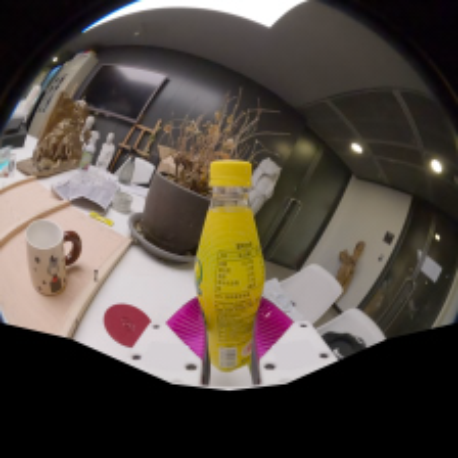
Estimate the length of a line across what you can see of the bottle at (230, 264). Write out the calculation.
True size: about 4.5 cm
Opposite edges: (194, 269), (263, 260)
Apparent size = sqrt((263 - 194)^2 + (269 - 260)^2) = 70 px
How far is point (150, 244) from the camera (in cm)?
42.9
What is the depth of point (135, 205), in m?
0.719
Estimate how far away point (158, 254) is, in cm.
44.7
